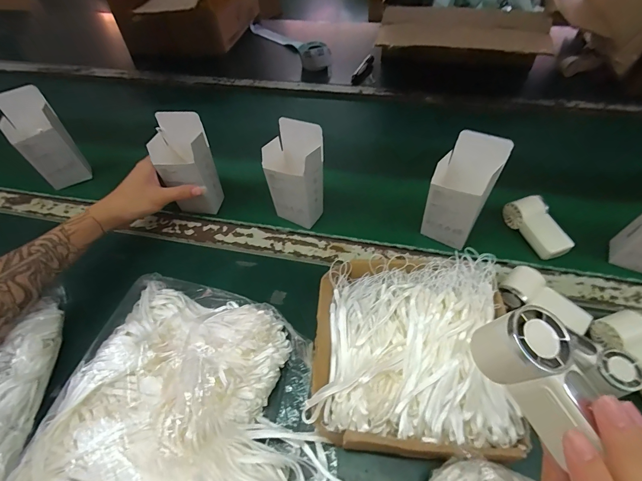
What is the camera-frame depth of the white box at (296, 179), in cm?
48.9
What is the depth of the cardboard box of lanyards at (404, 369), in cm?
37.0
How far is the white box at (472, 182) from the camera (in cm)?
44.2
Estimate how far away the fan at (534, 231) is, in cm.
48.2
